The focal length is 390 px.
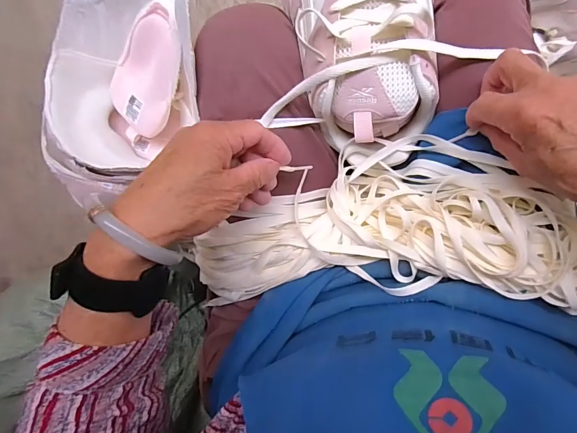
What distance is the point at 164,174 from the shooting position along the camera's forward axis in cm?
24.8

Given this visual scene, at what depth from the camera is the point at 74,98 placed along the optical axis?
0.413 m

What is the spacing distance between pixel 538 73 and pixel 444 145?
97mm

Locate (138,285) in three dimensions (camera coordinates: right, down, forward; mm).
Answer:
(-92, 43, 259)

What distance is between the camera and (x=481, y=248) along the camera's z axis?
303 millimetres

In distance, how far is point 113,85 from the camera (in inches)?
16.96

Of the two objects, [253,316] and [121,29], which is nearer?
[253,316]

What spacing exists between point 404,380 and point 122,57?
40.6 centimetres

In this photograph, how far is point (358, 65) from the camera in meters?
0.297

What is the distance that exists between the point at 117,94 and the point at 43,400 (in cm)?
29.9

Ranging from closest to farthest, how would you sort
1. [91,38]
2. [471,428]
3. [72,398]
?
[471,428] → [72,398] → [91,38]

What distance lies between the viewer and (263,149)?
0.299 m

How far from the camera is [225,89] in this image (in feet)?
1.094

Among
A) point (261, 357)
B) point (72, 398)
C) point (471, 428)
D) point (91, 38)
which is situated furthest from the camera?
point (91, 38)

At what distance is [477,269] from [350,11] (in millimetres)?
231

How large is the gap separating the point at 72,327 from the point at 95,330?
13 millimetres

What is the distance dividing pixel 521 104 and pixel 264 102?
0.198m

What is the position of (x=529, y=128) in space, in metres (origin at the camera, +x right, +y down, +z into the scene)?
(0.156, -0.057, 0.231)

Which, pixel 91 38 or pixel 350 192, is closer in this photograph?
pixel 350 192

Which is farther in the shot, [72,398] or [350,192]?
[350,192]

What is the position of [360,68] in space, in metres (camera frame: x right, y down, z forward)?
(0.058, -0.117, 0.299)

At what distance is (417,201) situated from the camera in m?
0.342

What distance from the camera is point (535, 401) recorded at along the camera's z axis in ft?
0.725
